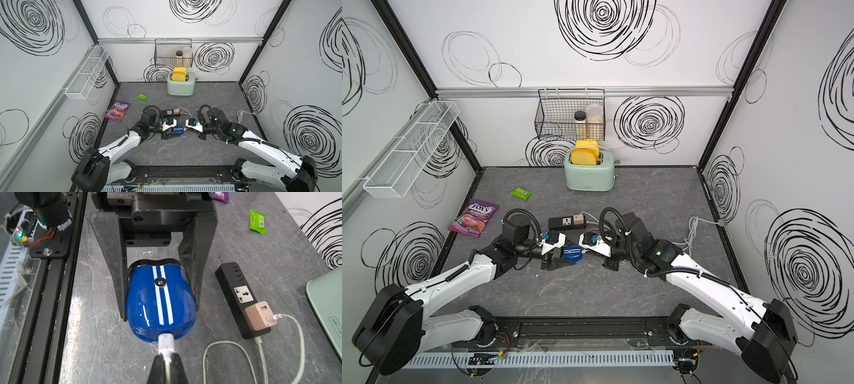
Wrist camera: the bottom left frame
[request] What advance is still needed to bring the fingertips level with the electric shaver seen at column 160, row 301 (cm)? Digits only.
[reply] 3.1
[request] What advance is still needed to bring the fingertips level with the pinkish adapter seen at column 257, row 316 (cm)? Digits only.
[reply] 15.4
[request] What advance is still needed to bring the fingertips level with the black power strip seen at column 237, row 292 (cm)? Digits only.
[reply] 22.6
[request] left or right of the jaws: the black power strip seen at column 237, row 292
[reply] right
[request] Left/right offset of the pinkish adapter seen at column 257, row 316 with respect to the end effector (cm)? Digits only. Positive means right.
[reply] 16.0
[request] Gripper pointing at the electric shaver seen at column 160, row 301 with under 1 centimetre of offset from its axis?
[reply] no
